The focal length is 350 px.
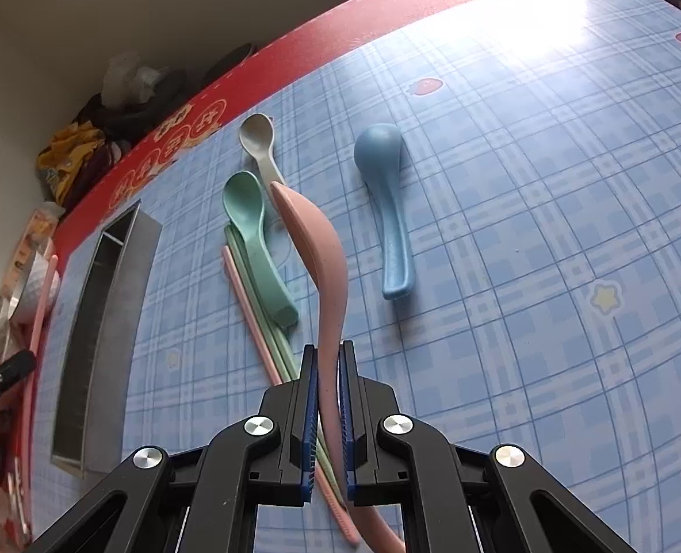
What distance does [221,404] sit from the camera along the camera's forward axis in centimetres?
21.0

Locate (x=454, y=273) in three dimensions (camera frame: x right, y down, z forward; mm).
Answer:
(58, -1, 175)

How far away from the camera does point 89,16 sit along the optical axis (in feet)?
2.55

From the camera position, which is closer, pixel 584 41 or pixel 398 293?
pixel 398 293

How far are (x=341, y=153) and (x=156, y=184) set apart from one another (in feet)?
1.02

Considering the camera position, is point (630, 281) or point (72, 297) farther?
point (72, 297)

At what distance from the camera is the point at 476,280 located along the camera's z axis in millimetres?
167

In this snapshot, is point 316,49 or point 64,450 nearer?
point 64,450

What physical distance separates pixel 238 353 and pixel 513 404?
16.6cm

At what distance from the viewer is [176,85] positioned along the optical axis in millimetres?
973

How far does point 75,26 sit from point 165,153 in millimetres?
1069

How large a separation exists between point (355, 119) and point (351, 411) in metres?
0.25

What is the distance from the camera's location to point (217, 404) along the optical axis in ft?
0.69

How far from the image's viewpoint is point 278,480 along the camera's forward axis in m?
0.07

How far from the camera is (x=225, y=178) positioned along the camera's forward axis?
33.2 centimetres

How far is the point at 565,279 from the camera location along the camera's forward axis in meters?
0.14

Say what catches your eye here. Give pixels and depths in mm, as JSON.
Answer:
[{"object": "pink spoon", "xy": [319, 259], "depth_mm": 115}, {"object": "green spoon", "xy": [256, 242], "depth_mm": 231}]

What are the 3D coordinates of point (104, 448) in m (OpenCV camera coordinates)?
(-0.195, 0.145, 0.223)
